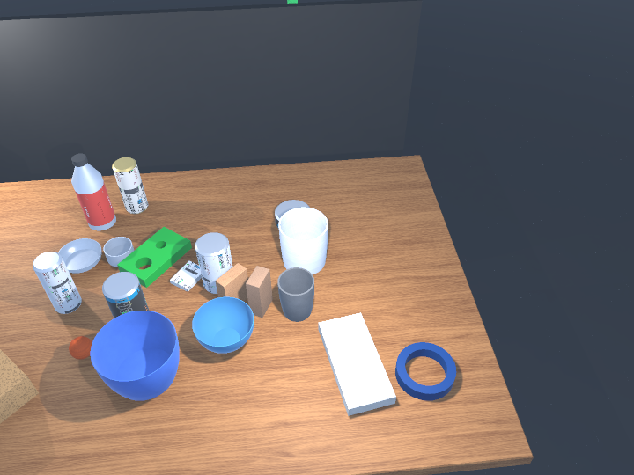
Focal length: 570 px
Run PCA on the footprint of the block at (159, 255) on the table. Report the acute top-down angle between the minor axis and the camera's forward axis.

About 56 deg.

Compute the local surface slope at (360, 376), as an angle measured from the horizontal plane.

About 0 deg.

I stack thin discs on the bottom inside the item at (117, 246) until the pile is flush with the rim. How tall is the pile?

About 2.5 centimetres.

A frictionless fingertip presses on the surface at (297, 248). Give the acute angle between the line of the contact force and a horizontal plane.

About 1 deg.

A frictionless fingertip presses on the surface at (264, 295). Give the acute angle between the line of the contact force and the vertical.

About 90 deg.

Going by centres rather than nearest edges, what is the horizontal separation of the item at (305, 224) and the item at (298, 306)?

About 13.8 centimetres.

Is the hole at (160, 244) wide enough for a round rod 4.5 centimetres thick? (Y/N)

N.

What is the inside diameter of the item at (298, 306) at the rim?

About 6.4 centimetres.

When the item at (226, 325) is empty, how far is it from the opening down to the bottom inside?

About 5.7 centimetres.

